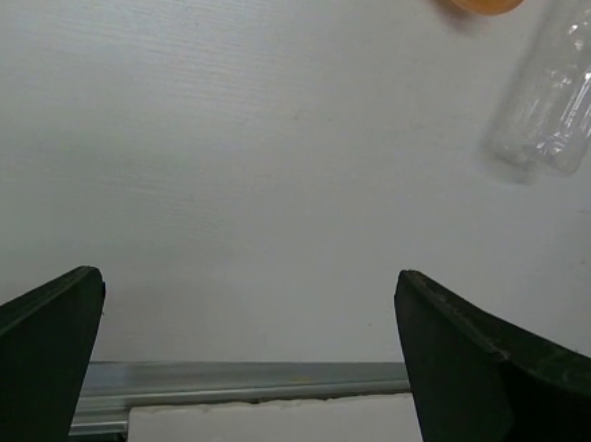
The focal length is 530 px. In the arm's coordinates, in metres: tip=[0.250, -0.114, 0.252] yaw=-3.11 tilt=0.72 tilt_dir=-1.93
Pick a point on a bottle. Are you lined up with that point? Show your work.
Bottle: at (586, 47)
Going straight down, the gripper lands at: (150, 171)
Error right in the picture ~ 0.330 m
Error up in the picture ~ 0.091 m
Picture right, in the arm's axes = (cos(yaw), sin(yaw)) = (cos(-3.11), sin(-3.11)) = (-1.000, -0.032)
Picture up, in the arm's axes = (-sin(yaw), cos(yaw)) = (0.032, -1.000)
Move = error right * picture right + error up * picture up = 0.330 * (-1.000, -0.032) + 0.091 * (0.032, -1.000) = (-0.327, -0.102) m
Target = tip + move = (0.250, -0.114) + (-0.327, -0.102) = (-0.077, -0.216) m
Distance to move = sqrt((-0.327)**2 + (-0.102)**2) = 0.343 m
Lined up (within 0.02 m)? 0.343 >= 0.02, so no
